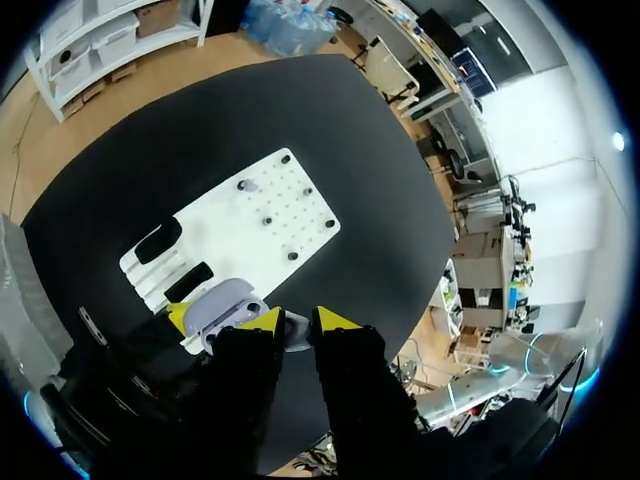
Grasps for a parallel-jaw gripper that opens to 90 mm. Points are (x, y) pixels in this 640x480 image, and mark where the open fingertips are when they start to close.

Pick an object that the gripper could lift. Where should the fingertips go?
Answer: [[150, 225], [171, 259]]

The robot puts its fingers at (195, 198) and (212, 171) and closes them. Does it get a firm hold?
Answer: No

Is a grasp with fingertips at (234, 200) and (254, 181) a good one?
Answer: Yes

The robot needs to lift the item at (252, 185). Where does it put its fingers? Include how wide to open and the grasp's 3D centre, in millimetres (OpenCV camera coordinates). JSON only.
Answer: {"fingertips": [[229, 178], [261, 201]], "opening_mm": 55, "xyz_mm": [-81, -57, 268]}

